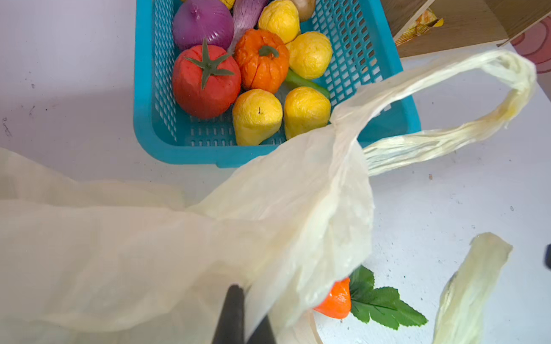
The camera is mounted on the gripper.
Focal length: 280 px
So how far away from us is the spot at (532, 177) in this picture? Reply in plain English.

Somewhere near 47.3 centimeters.

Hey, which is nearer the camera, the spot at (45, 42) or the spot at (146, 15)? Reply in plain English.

The spot at (146, 15) sits closer.

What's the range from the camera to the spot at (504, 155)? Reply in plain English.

Around 47.0 centimeters.

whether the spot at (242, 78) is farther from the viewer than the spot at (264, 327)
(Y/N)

Y.

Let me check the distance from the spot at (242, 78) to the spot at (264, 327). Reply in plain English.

Close to 28.7 centimeters.

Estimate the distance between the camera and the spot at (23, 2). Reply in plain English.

The camera is 30.1 centimeters from the spot at (23, 2).

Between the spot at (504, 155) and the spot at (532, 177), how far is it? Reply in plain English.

Roughly 4.9 centimeters in a straight line.

